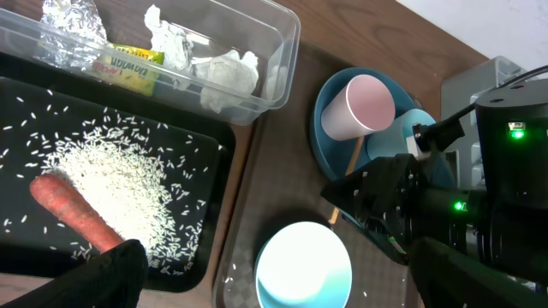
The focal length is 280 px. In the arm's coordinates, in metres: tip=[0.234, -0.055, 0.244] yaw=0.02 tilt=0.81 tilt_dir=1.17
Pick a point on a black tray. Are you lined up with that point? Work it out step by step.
Black tray: pixel (193, 218)
Going straight down, the gripper lands at: (189, 235)
Offset right in the picture ≈ 0.002 m
Offset up in the picture ≈ 0.020 m
Picture right, in the arm's axes = (cos(yaw), sin(yaw)) = (cos(0.02), sin(0.02)) = (1.000, 0.020)
Picture up, in the arm's axes = (-sin(yaw), cos(yaw)) = (-0.020, 1.000)
Move = offset right × picture right + offset up × picture up = 0.002 × (1.000, 0.020) + 0.020 × (-0.020, 1.000) = (0.002, 0.020) m
Target = tip + move = (0.234, -0.055) + (0.002, 0.020) = (0.236, -0.035) m
Distance to move = √(0.002² + 0.020²) = 0.02010 m
Lined up (within 0.02 m)? 0.02010 ≥ 0.02, so no
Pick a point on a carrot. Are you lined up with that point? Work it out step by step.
Carrot: pixel (74, 210)
Going straight down, the gripper lands at: (189, 235)
Offset right in the picture ≈ -0.112 m
Offset up in the picture ≈ 0.024 m
Picture right, in the arm's axes = (cos(yaw), sin(yaw)) = (cos(0.02), sin(0.02)) = (1.000, 0.020)
Picture up, in the arm's axes = (-sin(yaw), cos(yaw)) = (-0.020, 1.000)
Move = offset right × picture right + offset up × picture up = -0.112 × (1.000, 0.020) + 0.024 × (-0.020, 1.000) = (-0.112, 0.022) m
Target = tip + move = (0.234, -0.055) + (-0.112, 0.022) = (0.122, -0.033) m
Distance to move = √((-0.112)² + 0.022²) = 0.114 m
Lined up (within 0.02 m)? 0.114 ≥ 0.02, so no
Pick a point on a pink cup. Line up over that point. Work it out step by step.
Pink cup: pixel (364, 108)
Going straight down, the gripper lands at: (189, 235)
Offset right in the picture ≈ 0.190 m
Offset up in the picture ≈ 0.157 m
Picture right, in the arm's axes = (cos(yaw), sin(yaw)) = (cos(0.02), sin(0.02)) = (1.000, 0.020)
Picture up, in the arm's axes = (-sin(yaw), cos(yaw)) = (-0.020, 1.000)
Move = offset right × picture right + offset up × picture up = 0.190 × (1.000, 0.020) + 0.157 × (-0.020, 1.000) = (0.187, 0.161) m
Target = tip + move = (0.234, -0.055) + (0.187, 0.161) = (0.421, 0.106) m
Distance to move = √(0.187² + 0.161²) = 0.247 m
Lined up already (within 0.02 m)? 0.247 ≥ 0.02, so no
